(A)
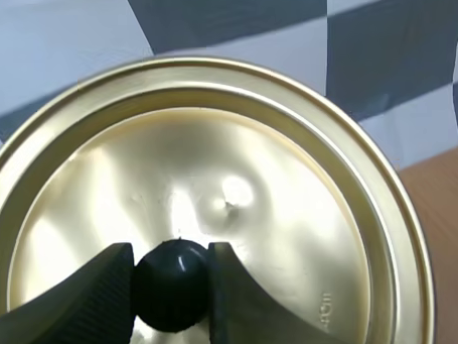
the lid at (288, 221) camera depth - 15.3 cm
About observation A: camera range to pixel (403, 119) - 46.6 cm
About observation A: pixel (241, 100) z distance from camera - 15.5 cm
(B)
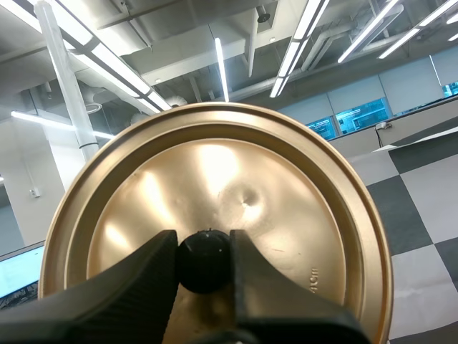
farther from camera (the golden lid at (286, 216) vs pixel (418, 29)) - pixel (418, 29)
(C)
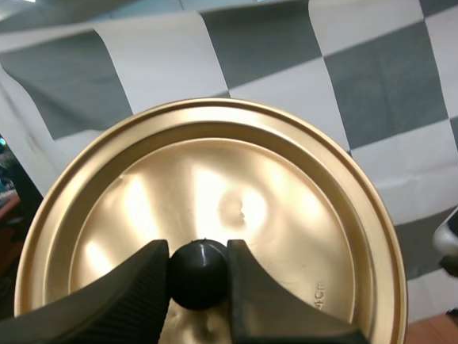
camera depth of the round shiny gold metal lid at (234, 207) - 15.2 cm
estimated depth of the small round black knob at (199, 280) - 11.7 cm
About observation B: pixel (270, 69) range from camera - 518.3 cm
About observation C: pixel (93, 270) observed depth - 14.9 cm
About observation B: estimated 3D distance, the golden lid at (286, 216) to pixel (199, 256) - 5.3 cm
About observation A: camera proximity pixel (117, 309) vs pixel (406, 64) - pixel (117, 309)
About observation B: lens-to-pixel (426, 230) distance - 58.0 cm
